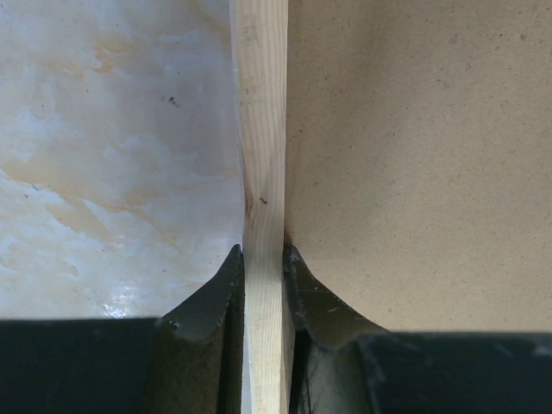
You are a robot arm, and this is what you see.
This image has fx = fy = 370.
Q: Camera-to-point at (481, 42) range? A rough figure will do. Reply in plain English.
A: The depth is 5 in.
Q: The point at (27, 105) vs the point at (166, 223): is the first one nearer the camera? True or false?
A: True.
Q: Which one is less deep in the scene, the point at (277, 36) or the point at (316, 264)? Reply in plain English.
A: I'd say the point at (277, 36).
